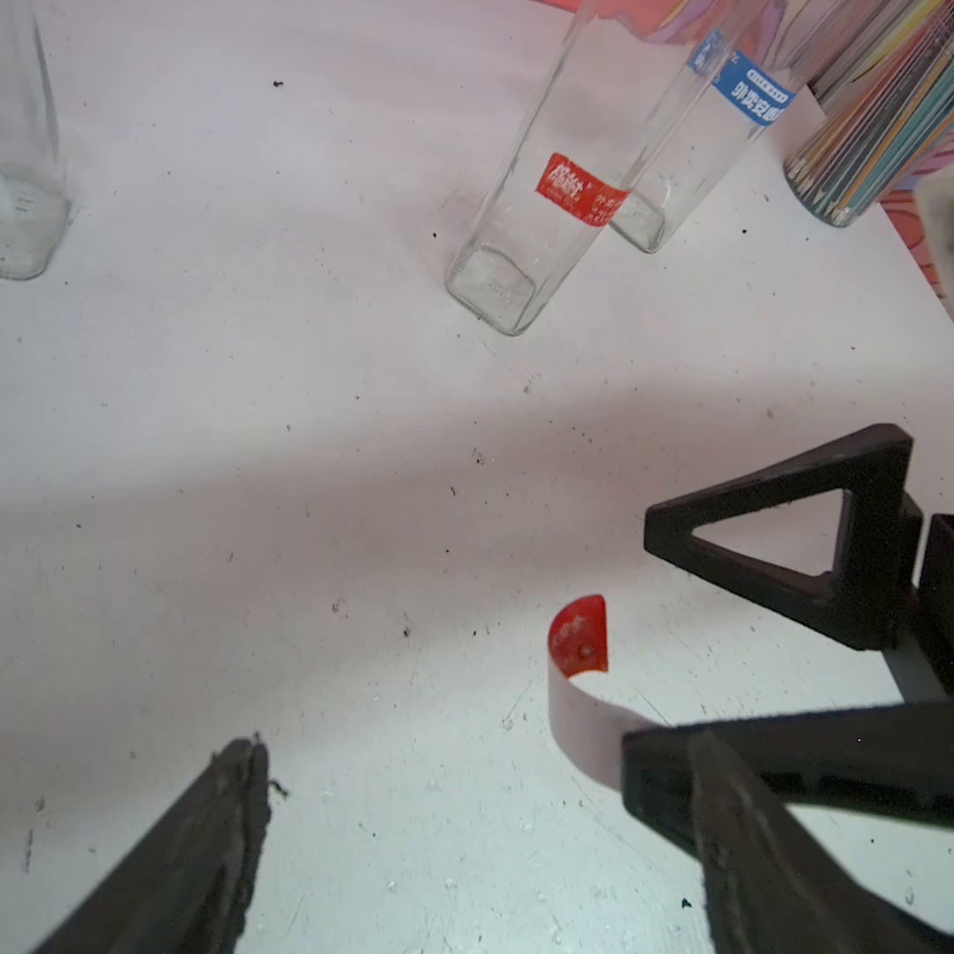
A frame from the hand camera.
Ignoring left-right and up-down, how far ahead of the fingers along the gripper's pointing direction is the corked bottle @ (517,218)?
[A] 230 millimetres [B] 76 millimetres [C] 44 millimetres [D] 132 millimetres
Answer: A
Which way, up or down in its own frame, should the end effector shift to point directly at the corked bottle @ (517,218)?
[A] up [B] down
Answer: A
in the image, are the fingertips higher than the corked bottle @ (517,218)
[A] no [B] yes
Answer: A
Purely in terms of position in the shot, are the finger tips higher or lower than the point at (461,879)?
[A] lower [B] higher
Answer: B
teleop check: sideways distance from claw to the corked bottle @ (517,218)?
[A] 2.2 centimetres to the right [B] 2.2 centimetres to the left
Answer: A
